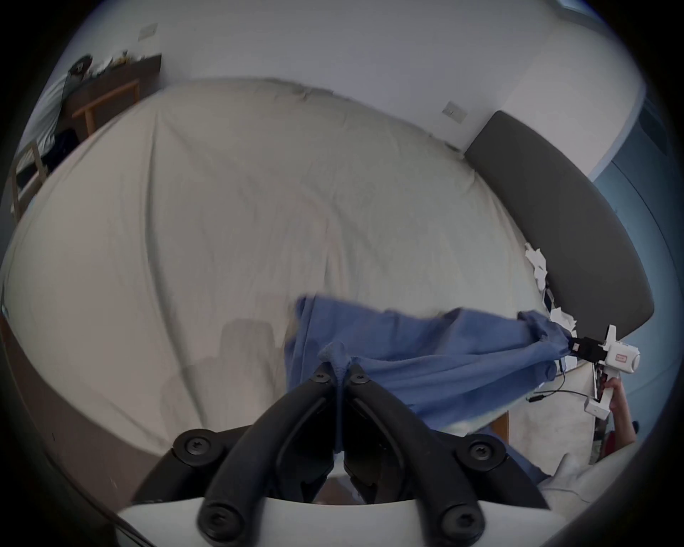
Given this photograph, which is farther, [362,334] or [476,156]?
[476,156]

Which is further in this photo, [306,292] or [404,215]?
[404,215]

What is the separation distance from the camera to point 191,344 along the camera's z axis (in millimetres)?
156

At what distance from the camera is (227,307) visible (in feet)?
0.619

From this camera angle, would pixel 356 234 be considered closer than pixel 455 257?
Yes

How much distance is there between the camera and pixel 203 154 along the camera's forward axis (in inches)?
11.35

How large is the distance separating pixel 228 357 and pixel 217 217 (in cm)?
18.1

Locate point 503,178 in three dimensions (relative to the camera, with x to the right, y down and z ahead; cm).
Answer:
(95.1, -56.8, 85.7)

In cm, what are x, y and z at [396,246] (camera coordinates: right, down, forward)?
(9.0, -4.6, 32.6)

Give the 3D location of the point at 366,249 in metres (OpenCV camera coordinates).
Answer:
(0.035, -0.037, 0.298)

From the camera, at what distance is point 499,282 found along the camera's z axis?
41.3cm

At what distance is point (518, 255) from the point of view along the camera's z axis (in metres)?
0.571

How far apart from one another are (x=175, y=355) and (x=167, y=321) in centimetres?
3.6

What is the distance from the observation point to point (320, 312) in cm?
21.4

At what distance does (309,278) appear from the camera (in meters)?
0.241

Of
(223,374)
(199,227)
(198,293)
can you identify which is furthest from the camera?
(199,227)

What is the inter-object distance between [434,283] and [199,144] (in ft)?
1.770

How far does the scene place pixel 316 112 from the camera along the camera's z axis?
0.574m

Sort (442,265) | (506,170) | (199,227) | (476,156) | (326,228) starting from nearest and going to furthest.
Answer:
(199,227) → (326,228) → (442,265) → (506,170) → (476,156)

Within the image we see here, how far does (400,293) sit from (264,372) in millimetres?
202

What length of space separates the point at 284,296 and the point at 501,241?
0.718 meters

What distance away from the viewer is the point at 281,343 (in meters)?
0.192

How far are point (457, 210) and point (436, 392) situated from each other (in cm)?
51.7
